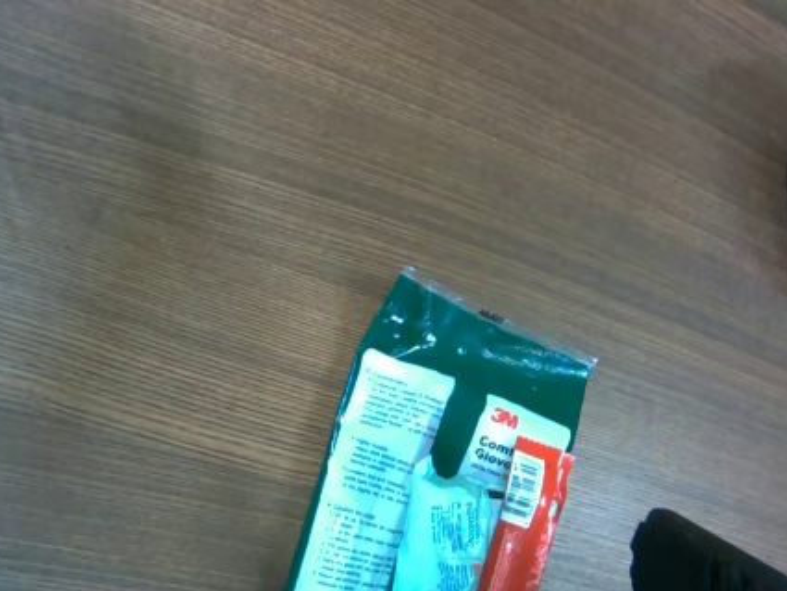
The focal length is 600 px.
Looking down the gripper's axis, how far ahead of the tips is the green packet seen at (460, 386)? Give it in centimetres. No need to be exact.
20
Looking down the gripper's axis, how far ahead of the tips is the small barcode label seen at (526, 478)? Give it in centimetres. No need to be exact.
15
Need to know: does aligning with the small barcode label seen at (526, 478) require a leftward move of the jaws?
no
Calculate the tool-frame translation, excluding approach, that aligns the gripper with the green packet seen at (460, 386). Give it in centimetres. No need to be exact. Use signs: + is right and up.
7, -9
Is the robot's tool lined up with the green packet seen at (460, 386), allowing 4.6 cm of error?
no
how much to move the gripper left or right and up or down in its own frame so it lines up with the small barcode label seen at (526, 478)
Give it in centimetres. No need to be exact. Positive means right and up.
10, -11
